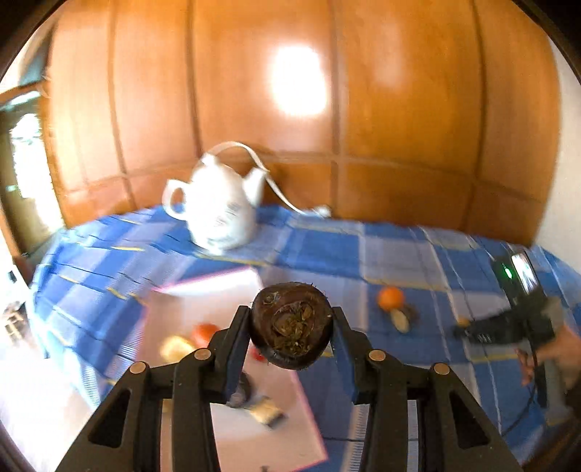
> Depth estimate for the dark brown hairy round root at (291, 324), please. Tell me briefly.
Somewhere near 103 millimeters.
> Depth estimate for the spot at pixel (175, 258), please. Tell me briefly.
Somewhere near 442 millimeters.
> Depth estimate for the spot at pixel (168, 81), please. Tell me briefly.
Somewhere near 429 millimeters.
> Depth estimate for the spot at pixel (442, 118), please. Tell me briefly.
Somewhere near 357 millimeters.
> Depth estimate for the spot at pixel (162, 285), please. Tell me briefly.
Somewhere near 374 millimeters.
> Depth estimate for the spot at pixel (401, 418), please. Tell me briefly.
Somewhere near 44 millimeters.
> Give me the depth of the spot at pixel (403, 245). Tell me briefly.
Around 453 millimeters.
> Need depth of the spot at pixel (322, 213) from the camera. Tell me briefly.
About 551 millimeters from the camera.
